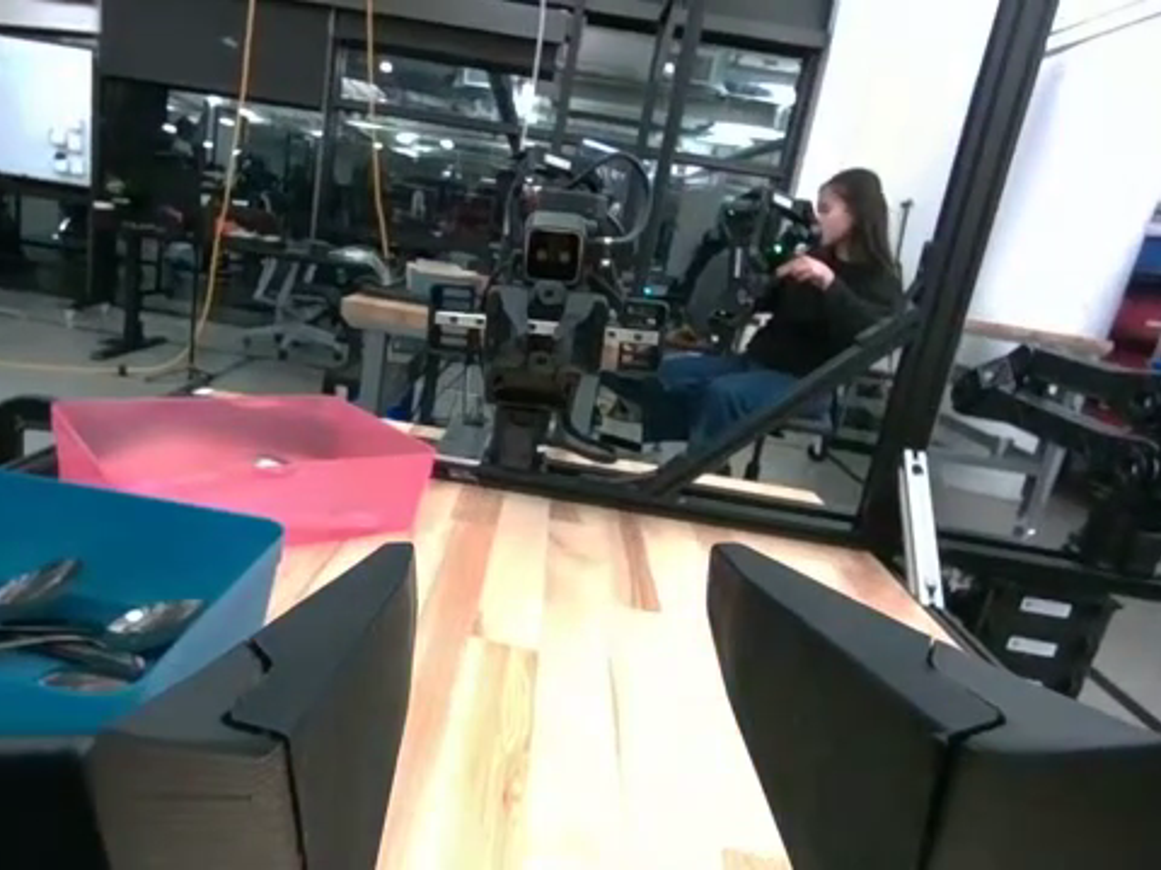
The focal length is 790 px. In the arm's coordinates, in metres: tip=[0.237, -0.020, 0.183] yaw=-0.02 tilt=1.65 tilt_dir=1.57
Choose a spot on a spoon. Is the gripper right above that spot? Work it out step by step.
Spoon: at (35, 588)
Spot straight below the gripper: below the picture
Gap right in the picture ≈ -0.233 m
Gap up in the picture ≈ 0.286 m
Picture right, in the arm's axes = (cos(yaw), sin(yaw)) = (cos(-0.02), sin(-0.02)) = (1.000, -0.020)
Picture up, in the arm's axes = (-sin(yaw), cos(yaw)) = (0.020, 1.000)
Move = gap right × picture right + gap up × picture up = -0.233 × (1.000, -0.020) + 0.286 × (0.020, 1.000) = (-0.227, 0.291) m
New position = tip + move = (0.237, -0.020) + (-0.227, 0.291) = (0.010, 0.271) m
Distance to move = √((-0.227)² + 0.291²) = 0.369 m
Lined up (within 0.02 m)? 0.369 ≥ 0.02, so no
